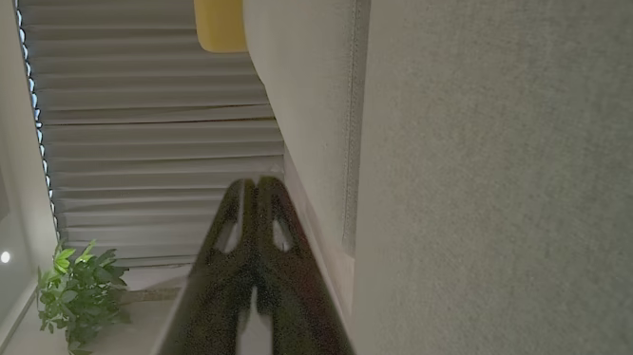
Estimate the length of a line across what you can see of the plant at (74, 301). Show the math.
True span ≈ 69.8 cm
Endpoints: (41, 328), (118, 266)
Span in pixels = √((118 − 41)² + (328 − 266)²) = 99 px
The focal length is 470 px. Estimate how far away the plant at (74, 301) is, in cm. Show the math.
Distance = focal length × true span ÷ span in pixels = 470 × 69.8 ÷ 99 = 331.4 cm
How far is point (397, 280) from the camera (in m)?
0.296
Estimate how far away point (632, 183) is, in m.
0.129
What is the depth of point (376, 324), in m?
0.350
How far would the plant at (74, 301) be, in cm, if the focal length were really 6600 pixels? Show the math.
Distance = focal length × true span ÷ span in pixels = 6600 × 69.8 ÷ 99 = 4653.3 cm
